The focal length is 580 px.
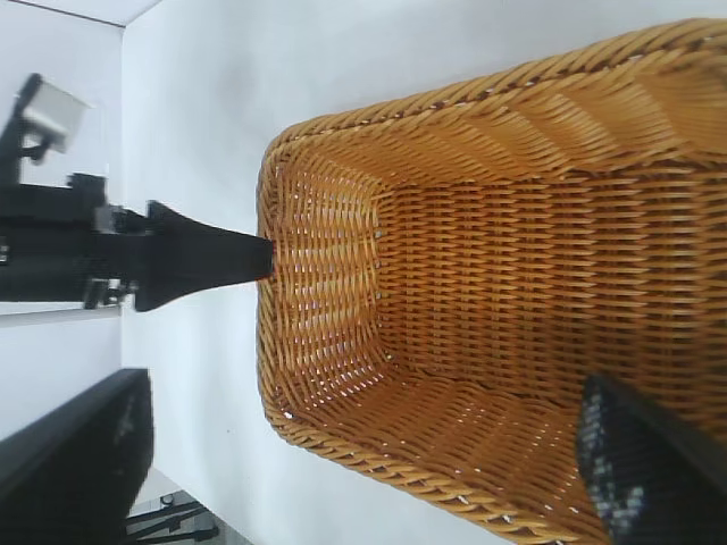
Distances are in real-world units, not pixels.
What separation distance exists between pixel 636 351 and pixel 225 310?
41.5 centimetres

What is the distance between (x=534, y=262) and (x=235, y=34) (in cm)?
40.3

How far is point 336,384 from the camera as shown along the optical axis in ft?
1.222

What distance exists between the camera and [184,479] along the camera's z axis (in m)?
0.661

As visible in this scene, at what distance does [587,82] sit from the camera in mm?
209

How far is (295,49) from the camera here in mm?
478

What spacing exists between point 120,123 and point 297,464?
56.6cm

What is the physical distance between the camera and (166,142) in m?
0.670

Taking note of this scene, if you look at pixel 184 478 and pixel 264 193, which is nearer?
pixel 264 193

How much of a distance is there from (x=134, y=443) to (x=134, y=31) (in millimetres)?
765

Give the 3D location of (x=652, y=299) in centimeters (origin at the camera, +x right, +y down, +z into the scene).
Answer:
(12.9, 1.2, 26.5)

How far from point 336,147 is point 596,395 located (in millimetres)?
240

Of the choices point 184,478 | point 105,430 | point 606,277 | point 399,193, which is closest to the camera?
point 105,430

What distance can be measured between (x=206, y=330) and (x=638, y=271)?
46.5 centimetres

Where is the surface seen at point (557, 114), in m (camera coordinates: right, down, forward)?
(0.075, -0.065, 0.234)

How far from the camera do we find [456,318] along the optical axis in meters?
0.344

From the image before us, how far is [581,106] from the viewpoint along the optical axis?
0.744 ft

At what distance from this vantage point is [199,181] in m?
0.612

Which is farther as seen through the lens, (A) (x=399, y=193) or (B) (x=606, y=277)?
(A) (x=399, y=193)

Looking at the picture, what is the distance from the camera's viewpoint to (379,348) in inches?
15.46

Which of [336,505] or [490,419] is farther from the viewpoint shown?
[336,505]

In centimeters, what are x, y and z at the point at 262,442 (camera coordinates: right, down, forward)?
(-10.4, 16.0, 53.4)

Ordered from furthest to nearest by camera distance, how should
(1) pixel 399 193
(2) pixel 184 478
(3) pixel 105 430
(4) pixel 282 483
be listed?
1. (2) pixel 184 478
2. (4) pixel 282 483
3. (1) pixel 399 193
4. (3) pixel 105 430
